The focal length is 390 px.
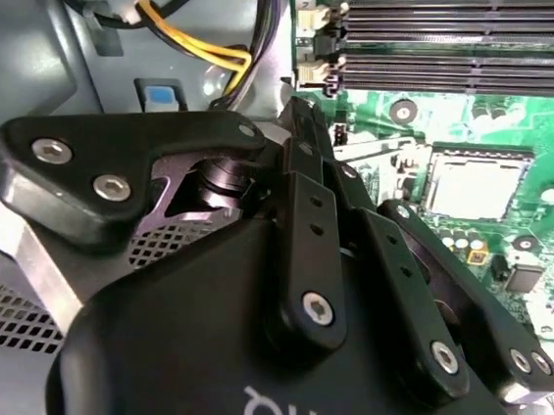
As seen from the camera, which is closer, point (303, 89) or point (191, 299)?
point (191, 299)

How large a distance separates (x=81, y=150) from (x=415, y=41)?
0.416 feet

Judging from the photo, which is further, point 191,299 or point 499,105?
point 499,105

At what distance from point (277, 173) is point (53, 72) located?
129 mm

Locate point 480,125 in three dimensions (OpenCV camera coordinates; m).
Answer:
(0.090, -0.036, 0.171)

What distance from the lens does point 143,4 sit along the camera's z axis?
0.11 metres

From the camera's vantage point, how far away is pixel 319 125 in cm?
16.1

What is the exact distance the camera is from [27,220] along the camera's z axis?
0.07 meters

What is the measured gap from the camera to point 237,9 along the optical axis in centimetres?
16.6

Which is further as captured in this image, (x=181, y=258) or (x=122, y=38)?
(x=122, y=38)

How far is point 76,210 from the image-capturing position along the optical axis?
0.225 feet

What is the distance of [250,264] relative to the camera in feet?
0.26

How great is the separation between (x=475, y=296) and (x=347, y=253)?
37 millimetres

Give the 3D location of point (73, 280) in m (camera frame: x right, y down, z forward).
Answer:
(-0.036, 0.013, 0.067)

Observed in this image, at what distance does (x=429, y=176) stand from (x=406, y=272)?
0.356ft

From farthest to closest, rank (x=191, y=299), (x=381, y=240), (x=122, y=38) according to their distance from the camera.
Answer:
(x=122, y=38) > (x=381, y=240) > (x=191, y=299)

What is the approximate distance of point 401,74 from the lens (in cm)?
15.7

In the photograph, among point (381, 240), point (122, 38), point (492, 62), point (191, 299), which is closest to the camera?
point (191, 299)

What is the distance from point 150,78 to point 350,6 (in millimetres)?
106

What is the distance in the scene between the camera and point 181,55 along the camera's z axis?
0.18 meters

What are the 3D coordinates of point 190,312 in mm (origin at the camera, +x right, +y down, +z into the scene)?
(-14, 17, 64)

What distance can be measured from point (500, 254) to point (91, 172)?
0.22m

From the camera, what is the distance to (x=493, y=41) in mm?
142
